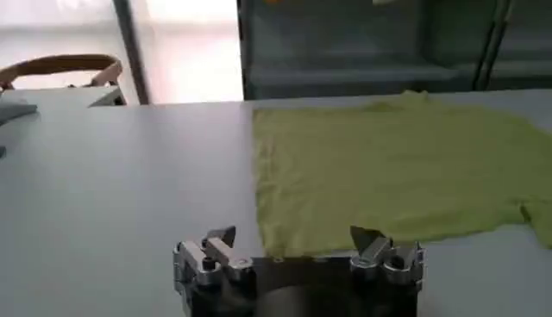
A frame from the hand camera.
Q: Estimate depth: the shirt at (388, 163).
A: About 41.1 centimeters.
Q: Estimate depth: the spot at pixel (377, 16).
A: About 141.9 centimeters.
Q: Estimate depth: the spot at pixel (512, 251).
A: About 26.6 centimeters.
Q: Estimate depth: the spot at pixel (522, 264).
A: About 25.3 centimeters.
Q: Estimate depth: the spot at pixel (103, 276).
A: About 25.3 centimeters.
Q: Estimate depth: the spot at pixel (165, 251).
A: About 27.6 centimeters.
